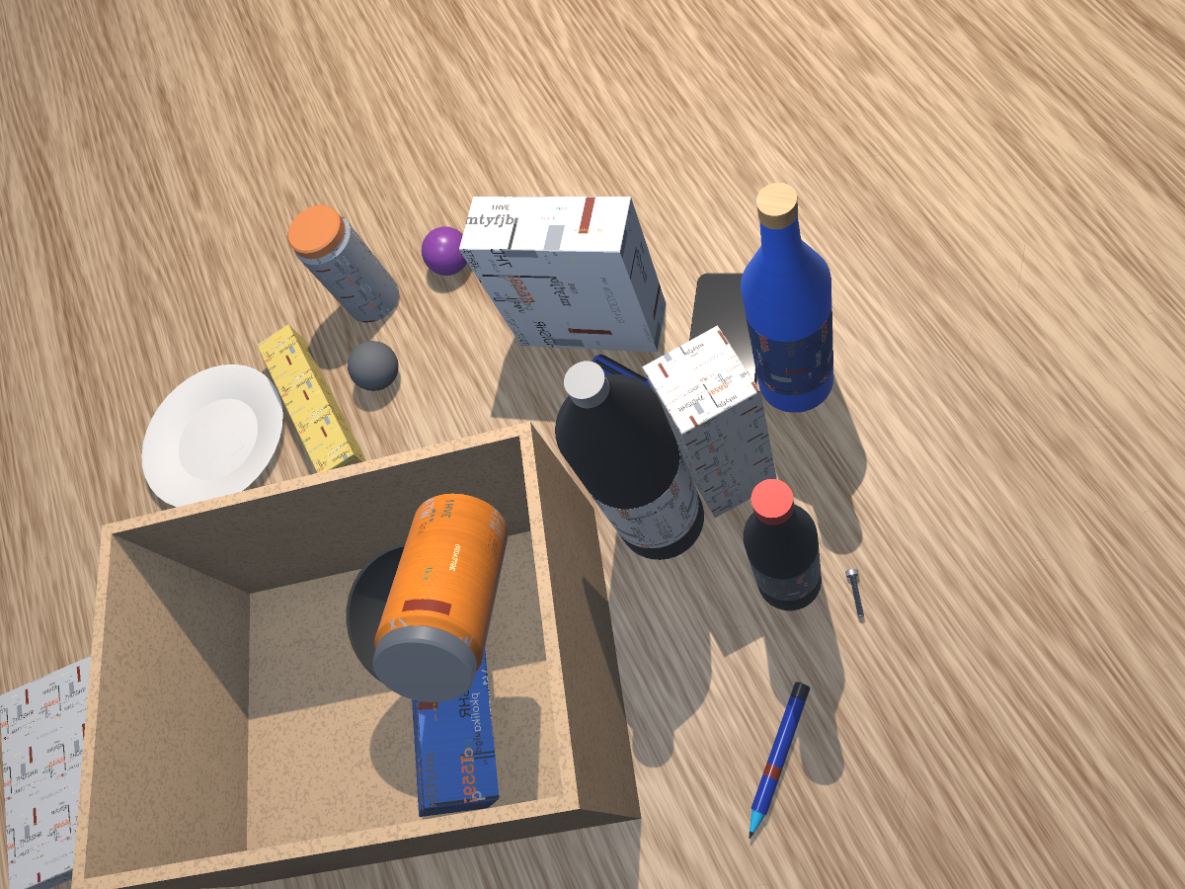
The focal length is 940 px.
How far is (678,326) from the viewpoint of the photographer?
3.376ft

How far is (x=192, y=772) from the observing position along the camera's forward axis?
864mm

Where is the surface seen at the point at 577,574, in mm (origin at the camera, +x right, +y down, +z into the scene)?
(-13, 112, 816)

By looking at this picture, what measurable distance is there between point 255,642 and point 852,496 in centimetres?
63.6

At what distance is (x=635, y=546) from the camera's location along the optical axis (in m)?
0.91

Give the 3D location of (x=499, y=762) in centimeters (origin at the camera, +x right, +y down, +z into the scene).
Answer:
(-8.8, 29.9, 89.1)

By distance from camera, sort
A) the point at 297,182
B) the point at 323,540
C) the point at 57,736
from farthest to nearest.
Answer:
the point at 297,182, the point at 57,736, the point at 323,540

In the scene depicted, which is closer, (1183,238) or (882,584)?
(882,584)

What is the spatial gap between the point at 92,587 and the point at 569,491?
0.60 m

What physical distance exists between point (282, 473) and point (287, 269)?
284 millimetres

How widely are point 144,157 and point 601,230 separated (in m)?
0.83

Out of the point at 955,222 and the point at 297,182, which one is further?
the point at 297,182

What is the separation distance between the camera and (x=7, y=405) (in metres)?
1.22

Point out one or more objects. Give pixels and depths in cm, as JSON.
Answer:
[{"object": "bottle", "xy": [629, 460], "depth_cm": 71.7}, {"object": "box", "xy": [715, 418], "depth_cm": 74.9}]

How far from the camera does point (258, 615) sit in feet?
3.32

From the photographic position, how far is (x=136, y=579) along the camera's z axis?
33.51 inches

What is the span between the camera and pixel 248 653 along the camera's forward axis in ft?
3.27

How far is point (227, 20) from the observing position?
142.1 cm
